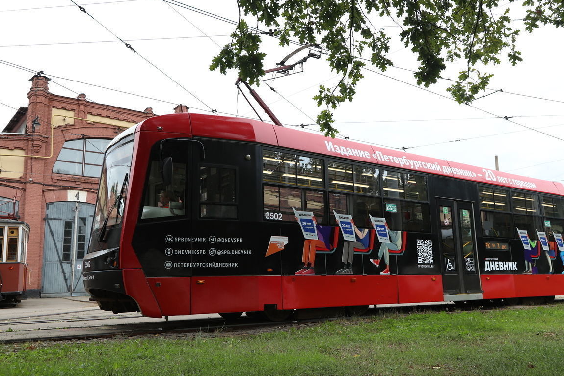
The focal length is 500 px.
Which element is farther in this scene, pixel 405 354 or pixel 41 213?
pixel 41 213

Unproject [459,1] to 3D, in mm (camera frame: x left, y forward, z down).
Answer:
(-2209, 6192, -2321)

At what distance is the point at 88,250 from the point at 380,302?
18.8 ft

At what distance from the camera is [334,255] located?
31.3 ft

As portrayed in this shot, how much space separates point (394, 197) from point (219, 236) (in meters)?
4.53

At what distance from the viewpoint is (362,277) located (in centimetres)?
991

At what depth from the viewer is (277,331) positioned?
7.73 m

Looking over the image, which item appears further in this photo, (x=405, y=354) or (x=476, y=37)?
(x=476, y=37)

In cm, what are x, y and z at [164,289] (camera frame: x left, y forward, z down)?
(179, 759, 155)

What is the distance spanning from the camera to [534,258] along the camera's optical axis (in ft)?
45.6

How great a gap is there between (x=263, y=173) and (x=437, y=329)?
3.81m

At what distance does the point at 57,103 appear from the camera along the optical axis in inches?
890

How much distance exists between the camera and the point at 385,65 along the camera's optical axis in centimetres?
764

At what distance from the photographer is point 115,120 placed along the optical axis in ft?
78.9

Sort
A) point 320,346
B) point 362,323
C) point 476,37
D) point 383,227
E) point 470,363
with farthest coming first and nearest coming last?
point 383,227, point 362,323, point 476,37, point 320,346, point 470,363

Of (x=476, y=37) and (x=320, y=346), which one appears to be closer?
(x=320, y=346)

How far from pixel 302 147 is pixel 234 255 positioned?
2.60 m

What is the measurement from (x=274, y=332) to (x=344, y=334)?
1144mm

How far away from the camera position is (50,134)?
873 inches

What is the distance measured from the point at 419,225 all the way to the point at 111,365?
27.2 ft

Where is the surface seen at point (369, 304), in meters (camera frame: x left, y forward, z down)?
(-1.76, 9.92, 2.33)

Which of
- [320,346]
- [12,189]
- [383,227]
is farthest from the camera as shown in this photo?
[12,189]

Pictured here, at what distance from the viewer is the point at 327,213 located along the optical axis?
9.57 m
